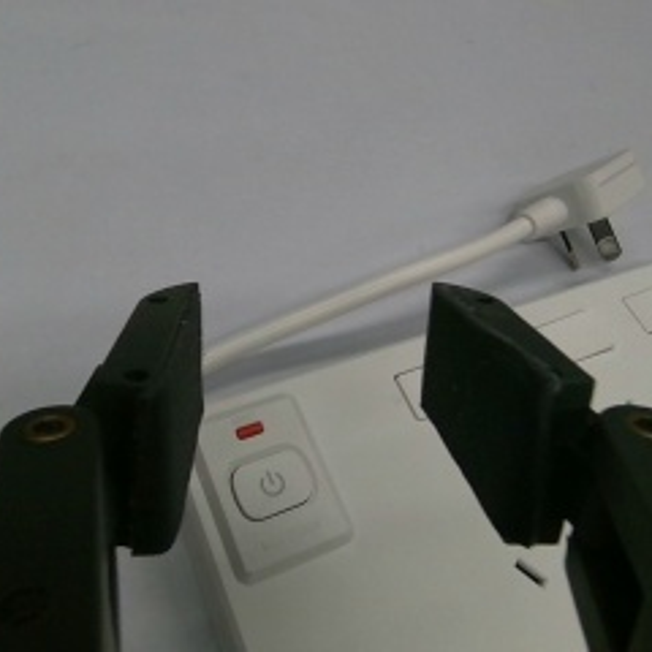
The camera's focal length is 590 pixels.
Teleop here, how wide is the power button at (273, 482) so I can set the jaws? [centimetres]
~1.8 centimetres
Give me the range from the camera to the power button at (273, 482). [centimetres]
~13.9 centimetres
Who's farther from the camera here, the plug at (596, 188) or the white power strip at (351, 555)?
the plug
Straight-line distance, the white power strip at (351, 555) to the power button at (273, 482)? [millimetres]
~25 millimetres
